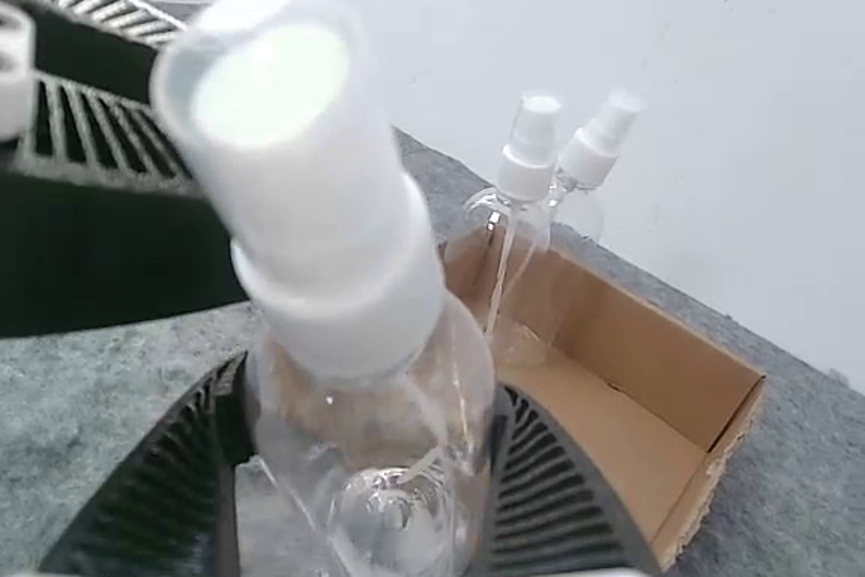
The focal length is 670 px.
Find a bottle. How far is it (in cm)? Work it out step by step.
Position in the image: (506, 214)
Edge pixels: (475, 193), (547, 232)
Apparent span = sqrt((547 - 475)^2 + (232 - 193)^2) = 82 px
Real span: about 3.7 cm
Distance = focal length * real span / apparent span = 670 * 3.7 / 82 = 30.2 cm
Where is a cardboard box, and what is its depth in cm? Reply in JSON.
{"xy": [660, 404], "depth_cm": 34.9}
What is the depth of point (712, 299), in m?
0.479
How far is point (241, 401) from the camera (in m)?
0.110
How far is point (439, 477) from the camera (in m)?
0.107
